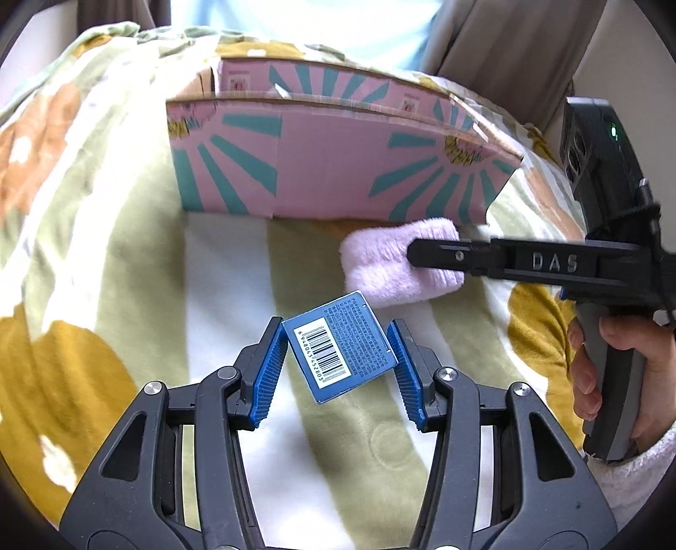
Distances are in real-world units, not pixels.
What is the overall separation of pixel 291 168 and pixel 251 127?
0.048 meters

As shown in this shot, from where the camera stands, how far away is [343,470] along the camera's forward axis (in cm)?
12.0

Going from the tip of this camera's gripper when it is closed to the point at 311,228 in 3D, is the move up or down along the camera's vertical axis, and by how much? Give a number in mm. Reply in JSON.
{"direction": "up", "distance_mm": 62}

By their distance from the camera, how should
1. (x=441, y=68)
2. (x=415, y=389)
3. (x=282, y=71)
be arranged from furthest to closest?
(x=441, y=68)
(x=282, y=71)
(x=415, y=389)

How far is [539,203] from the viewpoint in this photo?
0.381m

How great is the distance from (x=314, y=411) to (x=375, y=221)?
0.177 m

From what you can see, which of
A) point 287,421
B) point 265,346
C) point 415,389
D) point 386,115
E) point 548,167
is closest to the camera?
point 415,389

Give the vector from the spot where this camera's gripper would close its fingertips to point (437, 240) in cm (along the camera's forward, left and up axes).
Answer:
(2.7, -6.6, 4.8)

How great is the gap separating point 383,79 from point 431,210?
18.6 centimetres

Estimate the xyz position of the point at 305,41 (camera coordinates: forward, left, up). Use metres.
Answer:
(0.503, 0.079, 0.584)

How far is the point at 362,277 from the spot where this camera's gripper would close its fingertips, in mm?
58

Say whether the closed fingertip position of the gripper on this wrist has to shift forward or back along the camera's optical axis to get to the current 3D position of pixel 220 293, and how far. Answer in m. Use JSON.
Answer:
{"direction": "forward", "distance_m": 0.033}

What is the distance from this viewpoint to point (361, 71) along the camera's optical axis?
10.20 inches

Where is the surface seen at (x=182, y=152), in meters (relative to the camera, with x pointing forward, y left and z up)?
(0.162, 0.118, 0.084)

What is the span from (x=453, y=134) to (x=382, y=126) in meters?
0.065

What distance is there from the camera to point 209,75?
0.188 m

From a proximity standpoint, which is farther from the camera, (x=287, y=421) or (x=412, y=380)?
(x=287, y=421)

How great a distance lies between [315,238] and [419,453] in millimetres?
182

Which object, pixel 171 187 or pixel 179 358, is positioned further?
pixel 171 187

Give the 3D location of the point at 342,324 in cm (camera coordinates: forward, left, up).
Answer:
(10.7, -0.3, -2.7)

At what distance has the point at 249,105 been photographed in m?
0.145

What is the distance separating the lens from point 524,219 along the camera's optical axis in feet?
1.025

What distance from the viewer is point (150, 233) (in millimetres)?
165

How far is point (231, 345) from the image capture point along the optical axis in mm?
149

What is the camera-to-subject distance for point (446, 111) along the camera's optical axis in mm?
308

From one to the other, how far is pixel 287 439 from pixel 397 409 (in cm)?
7.6
